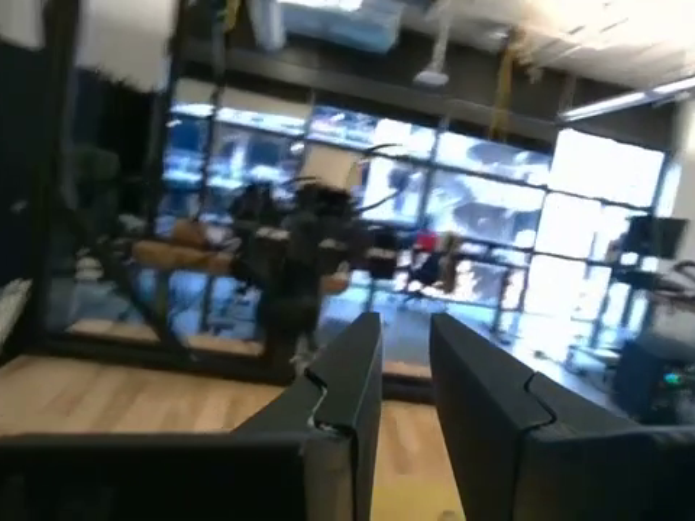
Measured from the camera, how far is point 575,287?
4811 mm

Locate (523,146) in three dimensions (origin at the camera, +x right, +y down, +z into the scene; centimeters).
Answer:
(179.0, -115.6, 469.4)

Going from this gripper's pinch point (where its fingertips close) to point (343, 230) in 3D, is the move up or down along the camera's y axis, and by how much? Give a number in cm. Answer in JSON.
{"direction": "up", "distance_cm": 5.5}

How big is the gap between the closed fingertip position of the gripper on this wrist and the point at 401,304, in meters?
4.50

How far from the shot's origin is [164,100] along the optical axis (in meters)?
3.64

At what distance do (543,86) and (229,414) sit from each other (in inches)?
195.44

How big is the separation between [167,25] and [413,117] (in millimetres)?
2280

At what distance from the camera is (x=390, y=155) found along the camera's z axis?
4632mm

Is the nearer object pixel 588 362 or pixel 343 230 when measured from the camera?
pixel 343 230

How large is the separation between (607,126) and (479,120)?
1322mm

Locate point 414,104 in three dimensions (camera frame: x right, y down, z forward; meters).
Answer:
(0.664, -1.526, 4.586)

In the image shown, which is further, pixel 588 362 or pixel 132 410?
pixel 588 362

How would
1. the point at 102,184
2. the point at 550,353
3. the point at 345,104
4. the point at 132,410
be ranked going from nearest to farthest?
the point at 132,410 < the point at 102,184 < the point at 550,353 < the point at 345,104

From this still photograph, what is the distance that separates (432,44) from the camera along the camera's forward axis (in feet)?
14.84

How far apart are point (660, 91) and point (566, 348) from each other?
2.49 metres

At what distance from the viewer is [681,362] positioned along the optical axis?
3.05 metres

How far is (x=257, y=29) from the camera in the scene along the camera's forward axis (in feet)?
13.96

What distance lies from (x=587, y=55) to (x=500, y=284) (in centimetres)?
229.8

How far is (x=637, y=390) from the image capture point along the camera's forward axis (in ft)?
10.42

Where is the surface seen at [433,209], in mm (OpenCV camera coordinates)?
(869, -517, 4705)

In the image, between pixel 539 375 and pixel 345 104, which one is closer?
pixel 539 375

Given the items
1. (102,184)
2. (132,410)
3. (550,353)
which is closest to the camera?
(132,410)

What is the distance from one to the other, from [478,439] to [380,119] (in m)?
4.75

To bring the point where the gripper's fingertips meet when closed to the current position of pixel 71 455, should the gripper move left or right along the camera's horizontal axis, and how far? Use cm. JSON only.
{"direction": "left", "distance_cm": 3.6}

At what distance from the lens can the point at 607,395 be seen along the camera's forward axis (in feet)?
11.40

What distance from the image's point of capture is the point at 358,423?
0.06m

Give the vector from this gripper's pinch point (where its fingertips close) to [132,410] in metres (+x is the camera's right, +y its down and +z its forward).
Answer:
(-0.281, 0.167, 0.486)
